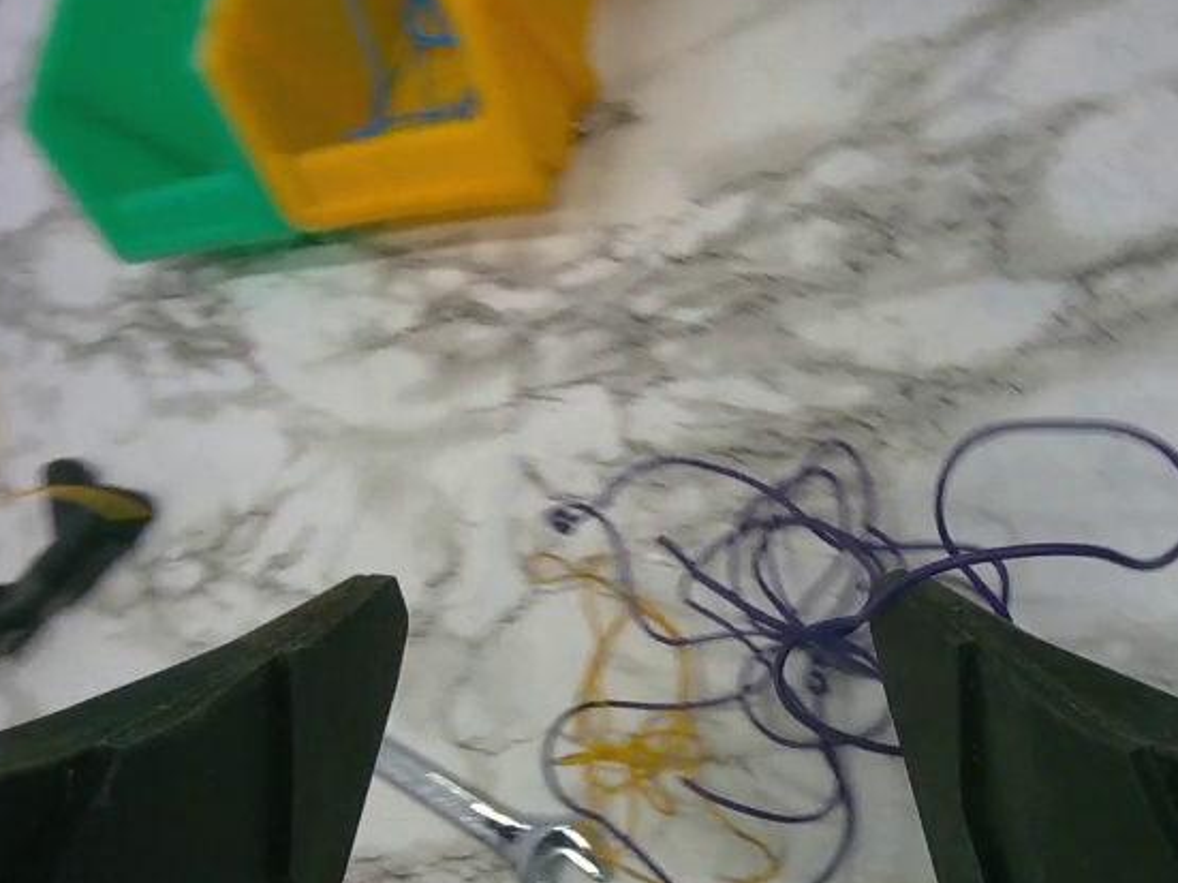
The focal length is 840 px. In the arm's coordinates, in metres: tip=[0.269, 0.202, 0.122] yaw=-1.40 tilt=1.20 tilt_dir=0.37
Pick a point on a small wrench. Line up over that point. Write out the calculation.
Small wrench: at (533, 843)
Where the gripper would land: (814, 642)
Gap right in the picture: about -0.094 m
Gap up in the picture: about -0.058 m
Picture right, in the arm's axes = (cos(yaw), sin(yaw)) = (cos(-1.40), sin(-1.40)) = (0.170, -0.985)
Picture up, in the arm's axes = (-sin(yaw), cos(yaw)) = (0.985, 0.170)
Move = gap right * picture right + gap up * picture up = -0.094 * (0.170, -0.985) + (-0.058) * (0.985, 0.170) = (-0.073, 0.083) m
Target = tip + move = (0.269, 0.202) + (-0.073, 0.083) = (0.196, 0.285) m
Distance to move = sqrt((-0.073)^2 + 0.083^2) = 0.111 m
Lined up before moving (within 0.02 m)? 0.111 >= 0.02, so no
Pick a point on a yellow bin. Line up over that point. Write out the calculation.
Yellow bin: at (287, 60)
Where the gripper would land: (814, 642)
Gap right in the picture: about -0.174 m
Gap up in the picture: about 0.223 m
Picture right, in the arm's axes = (cos(yaw), sin(yaw)) = (cos(-1.40), sin(-1.40)) = (0.170, -0.985)
Picture up, in the arm's axes = (-sin(yaw), cos(yaw)) = (0.985, 0.170)
Move = gap right * picture right + gap up * picture up = -0.174 * (0.170, -0.985) + 0.223 * (0.985, 0.170) = (0.190, 0.209) m
Target = tip + move = (0.269, 0.202) + (0.190, 0.209) = (0.459, 0.411) m
Distance to move = sqrt(0.190^2 + 0.209^2) = 0.282 m
Lined up before moving (within 0.02 m)? 0.282 >= 0.02, so no
